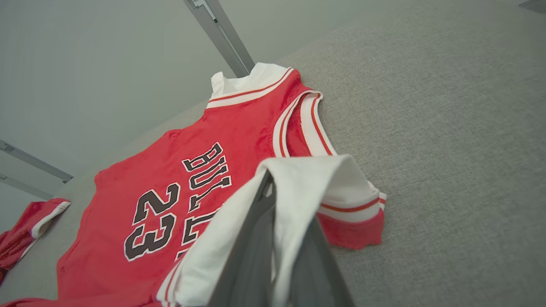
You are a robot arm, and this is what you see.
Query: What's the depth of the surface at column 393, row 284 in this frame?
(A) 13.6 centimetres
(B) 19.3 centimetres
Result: A
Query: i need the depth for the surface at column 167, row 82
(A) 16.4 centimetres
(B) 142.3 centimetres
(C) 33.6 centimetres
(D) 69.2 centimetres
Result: D
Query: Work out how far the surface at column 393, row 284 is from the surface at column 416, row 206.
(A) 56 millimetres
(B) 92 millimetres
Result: A
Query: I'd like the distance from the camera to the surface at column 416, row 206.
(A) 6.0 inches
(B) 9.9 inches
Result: A
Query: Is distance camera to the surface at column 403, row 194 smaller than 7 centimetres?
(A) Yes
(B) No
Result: B
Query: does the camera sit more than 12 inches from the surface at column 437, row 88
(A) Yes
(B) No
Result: B
